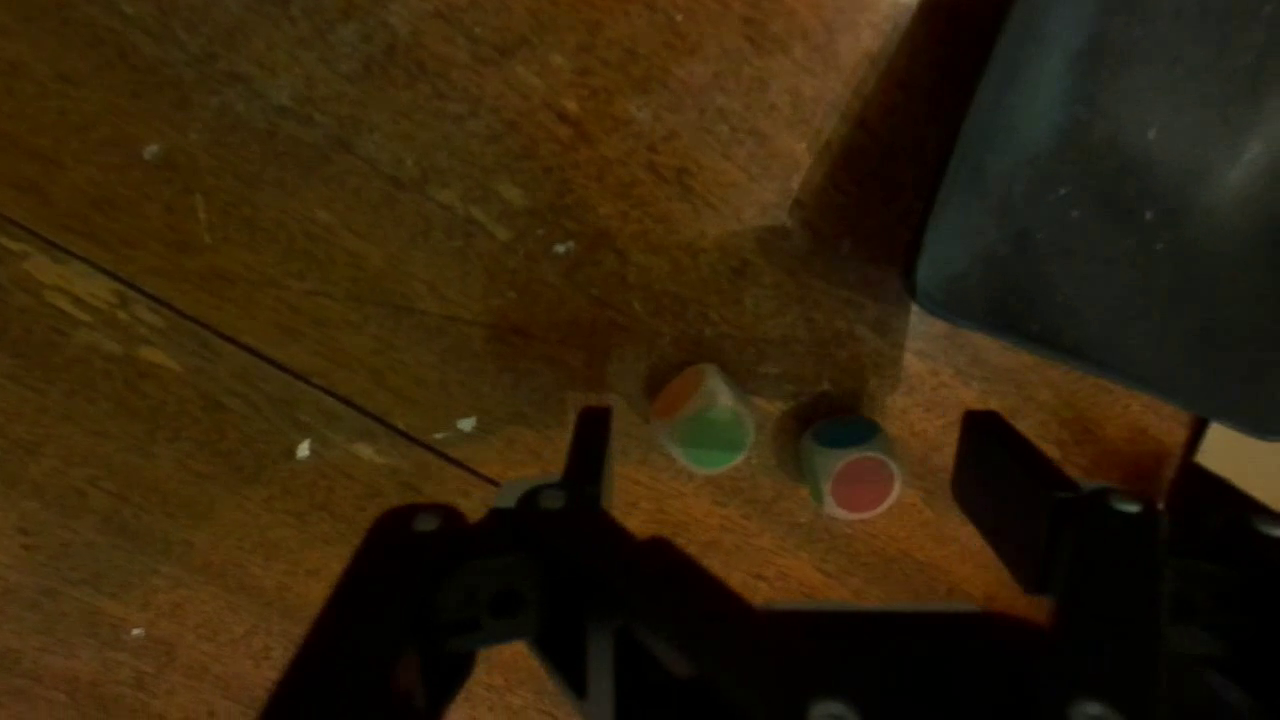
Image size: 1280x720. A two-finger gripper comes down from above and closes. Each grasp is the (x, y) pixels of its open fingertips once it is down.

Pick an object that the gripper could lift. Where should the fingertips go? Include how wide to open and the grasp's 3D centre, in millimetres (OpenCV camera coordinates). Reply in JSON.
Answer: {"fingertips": [[753, 459], [913, 437]], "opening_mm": 41, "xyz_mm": [47, 21, 185]}

